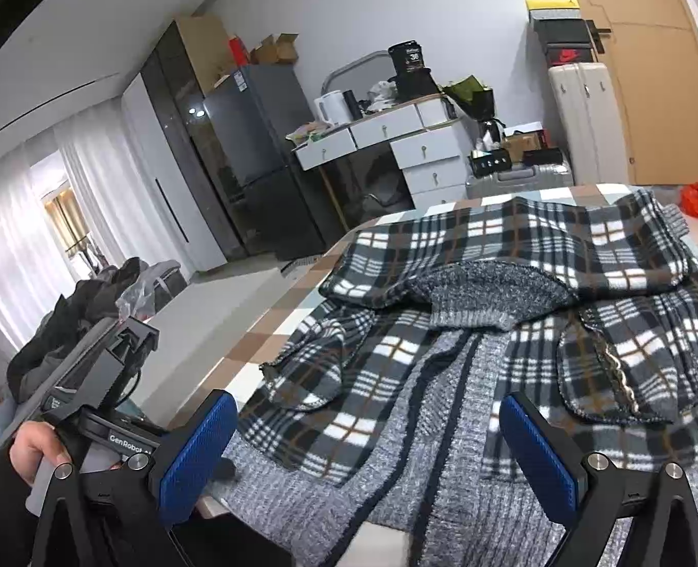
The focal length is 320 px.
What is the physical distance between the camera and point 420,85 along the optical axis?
1325 millimetres

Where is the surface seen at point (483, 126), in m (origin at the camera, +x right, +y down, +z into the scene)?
(0.689, -0.837, 1.408)

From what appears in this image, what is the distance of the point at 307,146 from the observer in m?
1.73

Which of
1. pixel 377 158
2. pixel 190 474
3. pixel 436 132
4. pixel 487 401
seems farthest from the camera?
pixel 377 158

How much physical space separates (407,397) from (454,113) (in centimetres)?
163.8

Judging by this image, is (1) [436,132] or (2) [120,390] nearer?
(2) [120,390]

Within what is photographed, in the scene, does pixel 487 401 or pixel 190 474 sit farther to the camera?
pixel 487 401

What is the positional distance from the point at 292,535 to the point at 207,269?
10.691ft

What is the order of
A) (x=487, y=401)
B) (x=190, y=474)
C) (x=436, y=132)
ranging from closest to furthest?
(x=190, y=474) < (x=487, y=401) < (x=436, y=132)

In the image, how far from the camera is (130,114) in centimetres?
233.3

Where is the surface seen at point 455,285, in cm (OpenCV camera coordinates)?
(10.8, 0.2, 31.3)

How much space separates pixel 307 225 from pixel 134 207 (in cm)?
199.9

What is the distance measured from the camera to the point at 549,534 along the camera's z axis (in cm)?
10.5

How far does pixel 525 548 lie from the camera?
10.6 cm

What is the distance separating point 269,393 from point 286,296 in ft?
0.91

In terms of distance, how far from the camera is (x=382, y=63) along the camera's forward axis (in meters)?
1.61

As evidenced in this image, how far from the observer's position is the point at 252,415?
302mm

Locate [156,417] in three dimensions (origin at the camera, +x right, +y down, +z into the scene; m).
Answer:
(-0.278, 0.186, 0.363)

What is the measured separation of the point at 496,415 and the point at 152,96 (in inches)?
128.05

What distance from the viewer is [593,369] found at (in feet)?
0.60

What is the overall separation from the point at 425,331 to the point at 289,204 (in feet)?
6.21

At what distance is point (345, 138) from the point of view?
160.1cm
